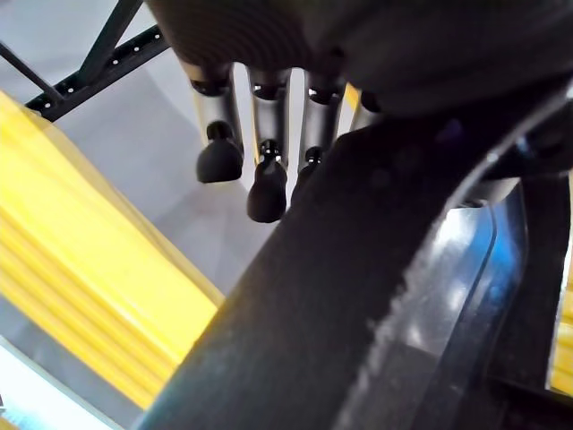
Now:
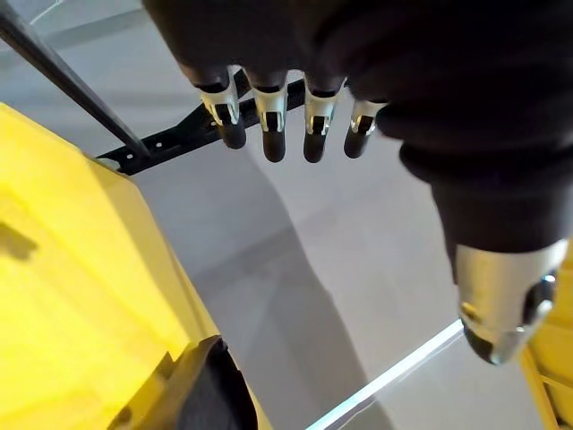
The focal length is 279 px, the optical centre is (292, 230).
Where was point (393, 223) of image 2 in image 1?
hidden
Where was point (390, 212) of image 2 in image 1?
hidden
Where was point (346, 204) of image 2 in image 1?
hidden
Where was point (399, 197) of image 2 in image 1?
hidden
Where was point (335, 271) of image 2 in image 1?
hidden
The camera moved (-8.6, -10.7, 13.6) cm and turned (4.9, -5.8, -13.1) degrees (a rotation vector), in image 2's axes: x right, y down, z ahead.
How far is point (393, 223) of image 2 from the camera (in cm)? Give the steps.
In image 1: hidden, so can't triangulate
Depth ≈ 81.5 cm
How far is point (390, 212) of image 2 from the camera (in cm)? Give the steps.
In image 1: hidden, so can't triangulate
Depth ≈ 81.4 cm
